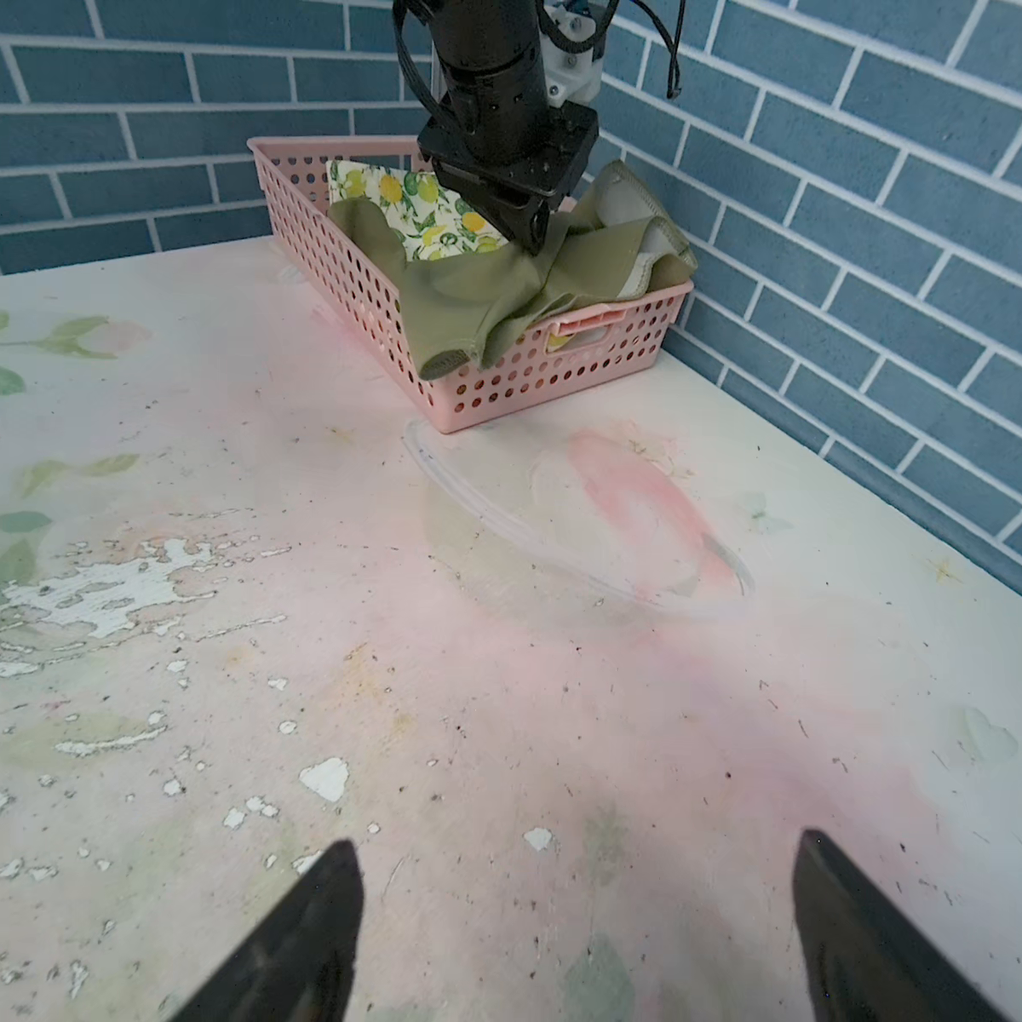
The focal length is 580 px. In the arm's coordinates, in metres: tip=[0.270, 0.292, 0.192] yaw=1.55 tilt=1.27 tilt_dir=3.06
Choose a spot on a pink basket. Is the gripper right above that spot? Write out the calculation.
Pink basket: at (534, 390)
Spot straight below the gripper: below the image
Offset right in the image ≈ 0.007 m
Offset up in the image ≈ 0.378 m
Image right, in the arm's axes = (cos(yaw), sin(yaw)) = (cos(1.55), sin(1.55)) = (0.021, 1.000)
Image up, in the arm's axes = (-sin(yaw), cos(yaw)) = (-1.000, 0.021)
Move = offset right * image right + offset up * image up = 0.007 * (0.021, 1.000) + 0.378 * (-1.000, 0.021) = (-0.378, 0.015) m
New position = tip + move = (0.270, 0.292) + (-0.378, 0.015) = (-0.108, 0.307) m
Length of the move = sqrt((-0.378)^2 + 0.015^2) = 0.378 m
Lined up (within 0.02 m)? 0.378 >= 0.02, so no
